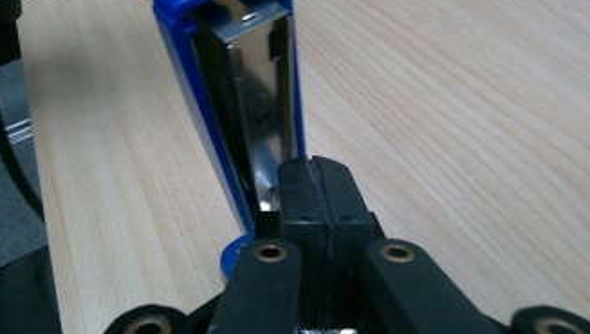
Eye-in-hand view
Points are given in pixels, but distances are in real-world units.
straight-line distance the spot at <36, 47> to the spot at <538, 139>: 0.367m
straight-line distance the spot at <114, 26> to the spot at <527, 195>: 0.322m
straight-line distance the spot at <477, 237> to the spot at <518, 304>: 0.031m
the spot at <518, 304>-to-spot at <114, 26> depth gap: 0.160m
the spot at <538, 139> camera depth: 0.211m
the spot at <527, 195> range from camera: 0.191m
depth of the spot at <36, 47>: 0.312m
